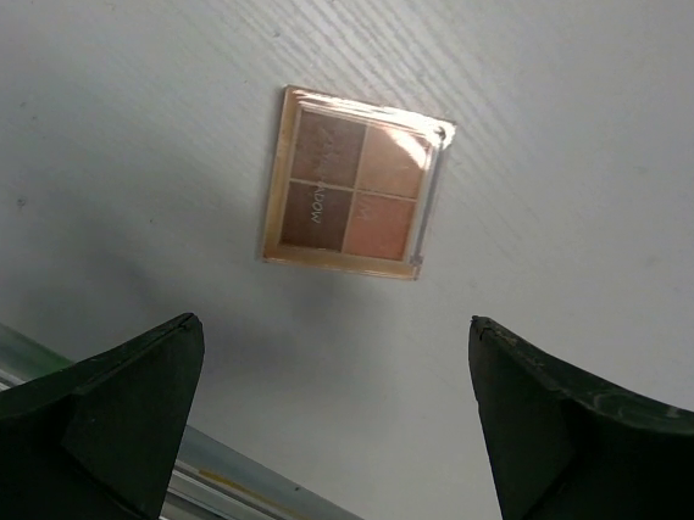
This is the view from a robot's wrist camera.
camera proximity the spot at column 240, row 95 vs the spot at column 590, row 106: the spot at column 240, row 95
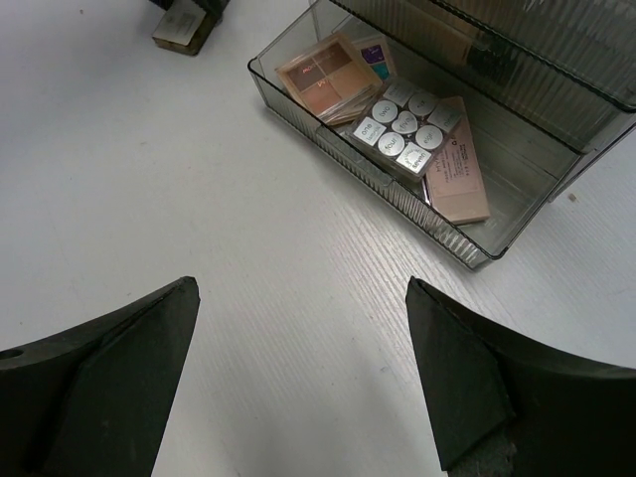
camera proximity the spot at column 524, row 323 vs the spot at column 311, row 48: the spot at column 524, row 323
